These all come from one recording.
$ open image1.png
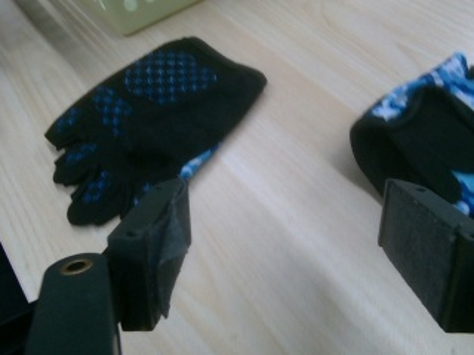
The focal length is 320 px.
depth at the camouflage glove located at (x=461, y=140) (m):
0.163
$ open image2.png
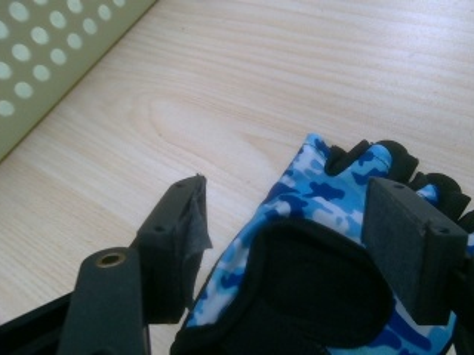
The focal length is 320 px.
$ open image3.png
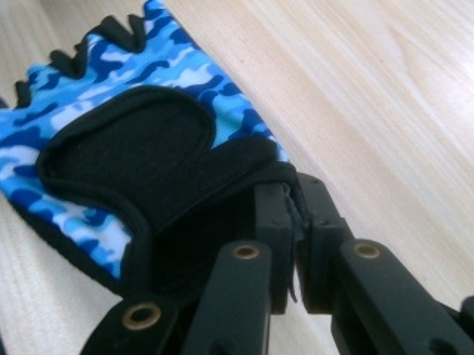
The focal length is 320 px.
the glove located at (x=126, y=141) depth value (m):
0.101
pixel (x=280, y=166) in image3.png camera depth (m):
0.095
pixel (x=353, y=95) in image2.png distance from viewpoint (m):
0.170
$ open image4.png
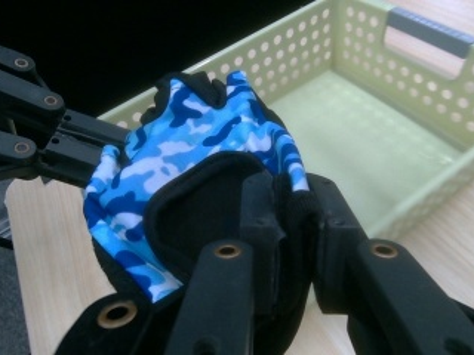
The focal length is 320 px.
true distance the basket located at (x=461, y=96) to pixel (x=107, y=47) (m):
0.403
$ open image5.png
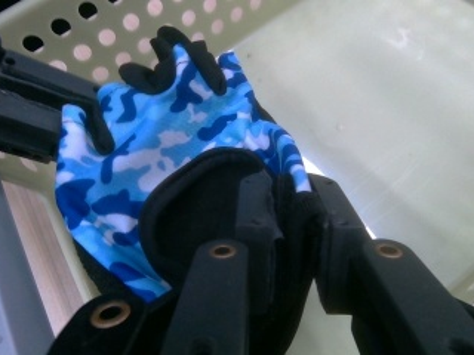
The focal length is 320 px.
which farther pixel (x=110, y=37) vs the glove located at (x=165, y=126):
pixel (x=110, y=37)
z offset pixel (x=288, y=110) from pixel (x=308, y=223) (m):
0.114
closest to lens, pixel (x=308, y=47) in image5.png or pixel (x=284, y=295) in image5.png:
pixel (x=284, y=295) in image5.png
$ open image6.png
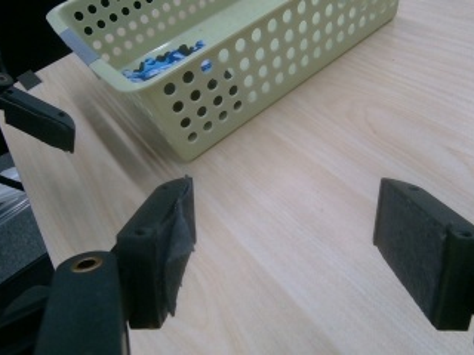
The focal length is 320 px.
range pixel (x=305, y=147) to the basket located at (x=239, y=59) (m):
0.082
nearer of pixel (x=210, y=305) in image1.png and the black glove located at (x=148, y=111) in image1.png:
pixel (x=210, y=305) in image1.png
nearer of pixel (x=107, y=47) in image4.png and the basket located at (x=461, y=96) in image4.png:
basket located at (x=461, y=96) in image4.png
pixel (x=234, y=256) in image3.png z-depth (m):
0.068
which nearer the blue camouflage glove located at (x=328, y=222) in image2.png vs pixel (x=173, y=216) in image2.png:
pixel (x=173, y=216) in image2.png
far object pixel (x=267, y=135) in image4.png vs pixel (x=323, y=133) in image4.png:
pixel (x=323, y=133) in image4.png
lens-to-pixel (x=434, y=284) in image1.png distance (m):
0.073
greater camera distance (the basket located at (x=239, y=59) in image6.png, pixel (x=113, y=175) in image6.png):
pixel (x=113, y=175) in image6.png
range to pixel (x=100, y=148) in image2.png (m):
0.195
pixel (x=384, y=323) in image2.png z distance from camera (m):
0.109
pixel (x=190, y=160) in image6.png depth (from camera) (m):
0.268
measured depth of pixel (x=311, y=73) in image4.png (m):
0.356
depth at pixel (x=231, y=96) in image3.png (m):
0.098
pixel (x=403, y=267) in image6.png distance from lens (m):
0.084
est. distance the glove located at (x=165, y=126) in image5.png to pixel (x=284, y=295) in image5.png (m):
0.057
